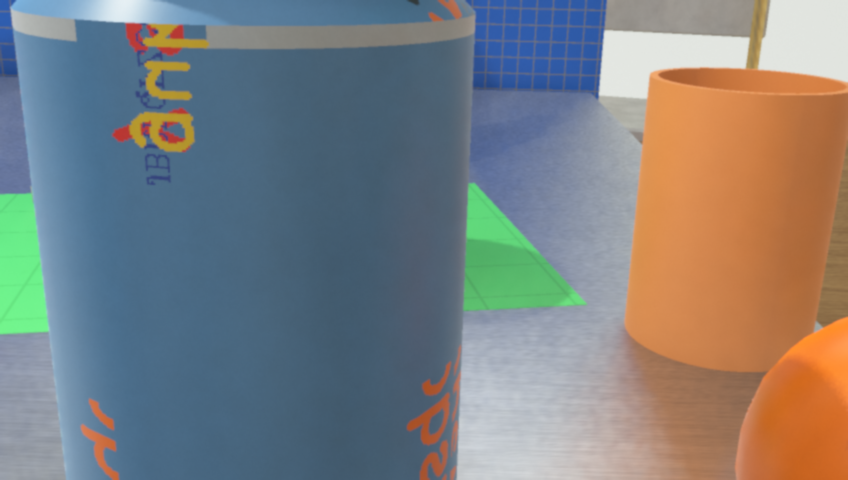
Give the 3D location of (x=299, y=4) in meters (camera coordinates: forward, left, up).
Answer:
(0.128, 0.018, 0.034)

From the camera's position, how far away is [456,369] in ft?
0.57

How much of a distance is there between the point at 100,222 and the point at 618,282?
0.30 m

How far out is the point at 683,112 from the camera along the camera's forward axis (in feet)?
1.00

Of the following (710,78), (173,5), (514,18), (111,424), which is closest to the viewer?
(173,5)

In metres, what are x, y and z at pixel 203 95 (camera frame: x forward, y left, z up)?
(0.127, 0.032, 0.021)

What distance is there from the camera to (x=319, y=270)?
0.455 ft

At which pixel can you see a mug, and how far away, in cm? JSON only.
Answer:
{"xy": [734, 213], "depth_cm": 30.3}

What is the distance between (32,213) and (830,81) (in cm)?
39.7

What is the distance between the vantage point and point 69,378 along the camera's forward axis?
15.5 cm

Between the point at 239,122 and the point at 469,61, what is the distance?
0.05 meters

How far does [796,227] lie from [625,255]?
13.9 centimetres

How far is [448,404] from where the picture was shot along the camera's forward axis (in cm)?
17.1

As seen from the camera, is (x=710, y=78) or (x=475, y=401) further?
(x=710, y=78)

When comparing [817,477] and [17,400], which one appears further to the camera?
[17,400]

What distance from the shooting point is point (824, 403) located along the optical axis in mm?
173

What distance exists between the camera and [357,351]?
146 millimetres

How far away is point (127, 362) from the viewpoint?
0.471 feet
